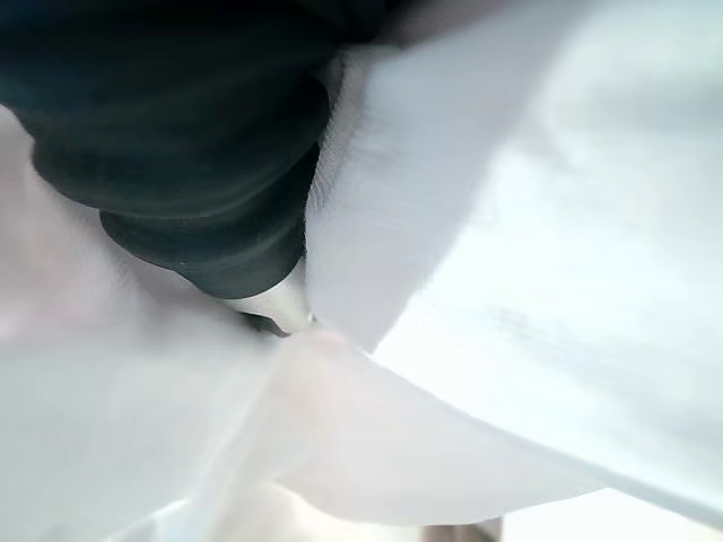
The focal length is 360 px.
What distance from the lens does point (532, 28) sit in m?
0.049

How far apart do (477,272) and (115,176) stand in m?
0.059

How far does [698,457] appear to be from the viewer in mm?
60

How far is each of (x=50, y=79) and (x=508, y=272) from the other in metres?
0.068

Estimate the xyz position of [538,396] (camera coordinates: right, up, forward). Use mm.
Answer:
(38, -22, 71)

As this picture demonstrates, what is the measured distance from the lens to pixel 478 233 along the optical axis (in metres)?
0.061

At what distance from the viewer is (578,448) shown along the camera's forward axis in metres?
0.071

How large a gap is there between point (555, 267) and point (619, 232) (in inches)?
0.40

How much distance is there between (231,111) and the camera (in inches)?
1.86

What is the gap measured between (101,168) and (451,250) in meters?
0.055

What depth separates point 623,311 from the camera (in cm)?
5.8

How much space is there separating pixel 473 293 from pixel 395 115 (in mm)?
34

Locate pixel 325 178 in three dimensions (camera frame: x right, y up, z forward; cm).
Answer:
(-0.4, 2.0, 6.6)

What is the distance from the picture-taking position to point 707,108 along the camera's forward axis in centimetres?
4.5

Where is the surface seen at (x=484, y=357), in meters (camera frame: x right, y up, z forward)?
(0.028, -0.014, 0.072)

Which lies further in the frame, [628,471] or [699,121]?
[628,471]

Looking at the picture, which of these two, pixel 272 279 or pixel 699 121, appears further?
pixel 272 279

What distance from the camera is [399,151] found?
6.1cm

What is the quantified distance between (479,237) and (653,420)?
0.043m

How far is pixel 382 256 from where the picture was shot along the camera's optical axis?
0.227ft

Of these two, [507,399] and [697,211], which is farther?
[507,399]
